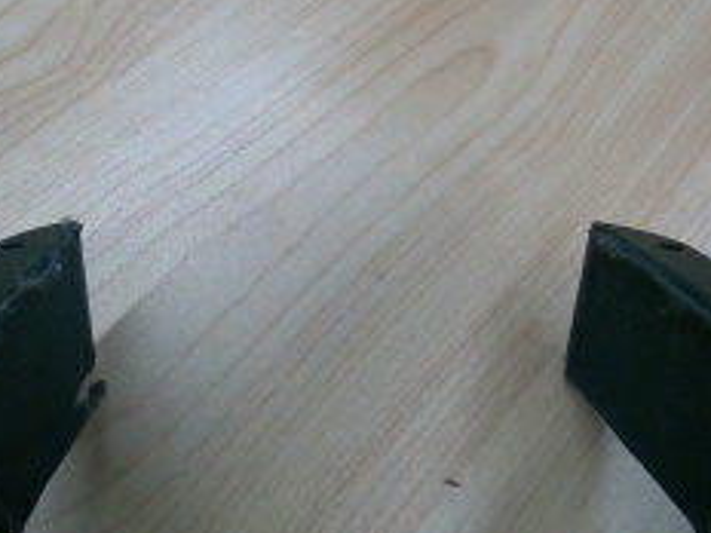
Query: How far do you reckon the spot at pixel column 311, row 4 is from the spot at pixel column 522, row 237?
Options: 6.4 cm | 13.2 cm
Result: 6.4 cm
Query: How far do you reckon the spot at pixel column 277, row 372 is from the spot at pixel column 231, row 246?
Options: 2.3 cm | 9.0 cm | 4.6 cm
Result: 2.3 cm
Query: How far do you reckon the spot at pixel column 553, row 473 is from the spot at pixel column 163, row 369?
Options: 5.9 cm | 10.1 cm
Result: 5.9 cm
